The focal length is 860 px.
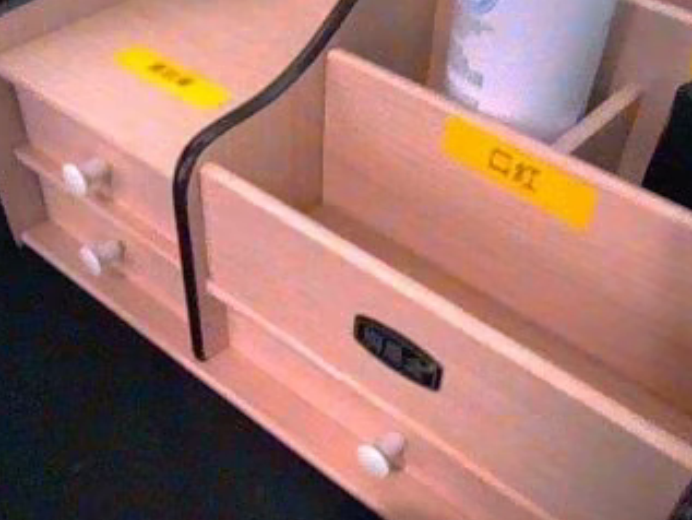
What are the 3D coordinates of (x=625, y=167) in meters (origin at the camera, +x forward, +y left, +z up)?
(0.296, -0.094, 0.031)

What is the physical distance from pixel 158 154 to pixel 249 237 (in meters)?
0.043

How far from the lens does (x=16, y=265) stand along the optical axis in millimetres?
353

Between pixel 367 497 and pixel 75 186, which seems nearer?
pixel 367 497

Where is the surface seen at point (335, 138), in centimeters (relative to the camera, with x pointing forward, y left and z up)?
(29.7, 0.4, 4.0)

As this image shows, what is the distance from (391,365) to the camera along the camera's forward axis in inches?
9.41

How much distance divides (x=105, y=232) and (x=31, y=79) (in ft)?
0.200

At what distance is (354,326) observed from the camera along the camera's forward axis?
24.3 cm

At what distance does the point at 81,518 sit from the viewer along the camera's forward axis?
26.8cm

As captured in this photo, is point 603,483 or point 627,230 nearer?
point 603,483

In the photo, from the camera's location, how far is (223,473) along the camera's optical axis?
0.283 m

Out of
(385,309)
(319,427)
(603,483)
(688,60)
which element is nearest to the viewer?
(603,483)

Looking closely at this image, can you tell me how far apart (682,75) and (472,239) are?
3.12 inches

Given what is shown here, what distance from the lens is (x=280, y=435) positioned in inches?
11.37

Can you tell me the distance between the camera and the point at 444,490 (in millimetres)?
267

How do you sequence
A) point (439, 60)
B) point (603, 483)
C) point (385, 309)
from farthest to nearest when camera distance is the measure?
point (439, 60) > point (385, 309) > point (603, 483)

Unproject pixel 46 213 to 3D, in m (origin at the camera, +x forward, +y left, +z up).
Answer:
(0.357, 0.125, 0.019)

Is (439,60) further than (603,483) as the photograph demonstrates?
Yes

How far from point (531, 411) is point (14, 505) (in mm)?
170

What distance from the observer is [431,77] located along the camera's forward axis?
13.24 inches

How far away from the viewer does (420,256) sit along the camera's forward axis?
0.296m

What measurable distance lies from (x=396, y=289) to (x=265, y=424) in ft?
0.310

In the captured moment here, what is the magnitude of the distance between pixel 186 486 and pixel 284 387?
1.94 inches
